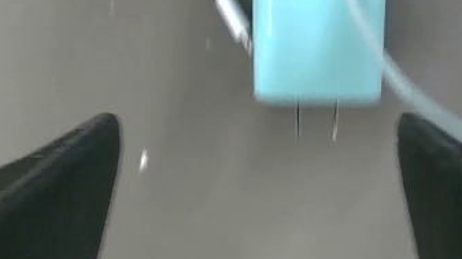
> How far ahead of your fingertips is the pale teal block plug at column 320, row 50, counting only the way the gripper faces? Roughly is fine.
Approx. 27 millimeters.
> Sideways, where's the pale teal block plug at column 320, row 50 compared to the fingertips? Roughly is fine.
Right by 19 millimeters.
